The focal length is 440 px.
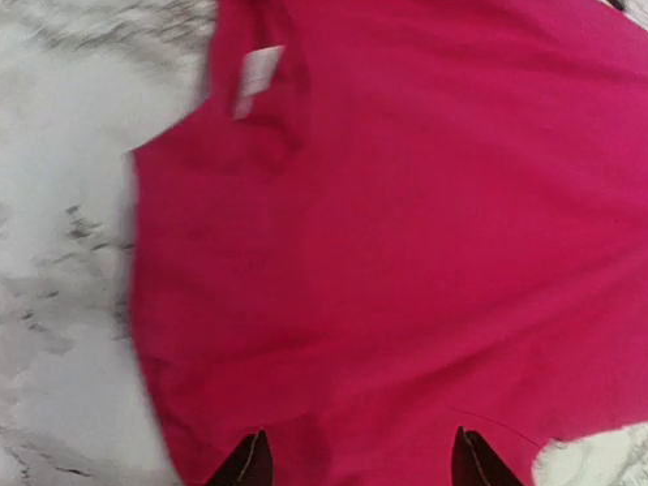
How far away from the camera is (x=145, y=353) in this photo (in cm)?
15.6

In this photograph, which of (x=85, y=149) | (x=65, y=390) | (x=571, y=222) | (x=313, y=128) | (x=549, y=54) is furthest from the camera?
(x=549, y=54)

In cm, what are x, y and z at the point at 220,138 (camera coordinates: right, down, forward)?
(-4.5, -4.5, 18.4)

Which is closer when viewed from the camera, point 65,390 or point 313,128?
point 65,390

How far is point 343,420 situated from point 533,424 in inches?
4.65

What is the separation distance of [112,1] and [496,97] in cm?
23.2

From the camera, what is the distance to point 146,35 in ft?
0.615

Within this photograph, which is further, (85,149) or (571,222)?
(571,222)

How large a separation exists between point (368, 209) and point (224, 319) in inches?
3.28

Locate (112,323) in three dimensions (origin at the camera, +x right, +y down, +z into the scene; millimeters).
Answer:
(-85, 32, 161)

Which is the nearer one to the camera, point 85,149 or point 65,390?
point 65,390

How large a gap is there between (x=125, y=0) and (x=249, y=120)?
0.319 feet

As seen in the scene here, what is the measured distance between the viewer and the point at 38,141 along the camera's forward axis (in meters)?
0.162

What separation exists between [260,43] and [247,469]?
0.186m

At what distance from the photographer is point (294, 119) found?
0.198 meters

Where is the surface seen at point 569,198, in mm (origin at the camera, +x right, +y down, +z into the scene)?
(163, -29, 261)

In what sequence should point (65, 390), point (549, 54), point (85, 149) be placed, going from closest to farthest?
point (65, 390)
point (85, 149)
point (549, 54)

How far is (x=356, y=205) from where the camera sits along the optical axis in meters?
0.201

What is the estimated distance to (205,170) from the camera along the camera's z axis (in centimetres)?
17.9

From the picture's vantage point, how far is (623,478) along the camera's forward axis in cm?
24.1

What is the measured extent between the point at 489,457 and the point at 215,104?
0.563 feet

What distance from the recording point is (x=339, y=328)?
18.6 cm

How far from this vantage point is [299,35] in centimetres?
20.9
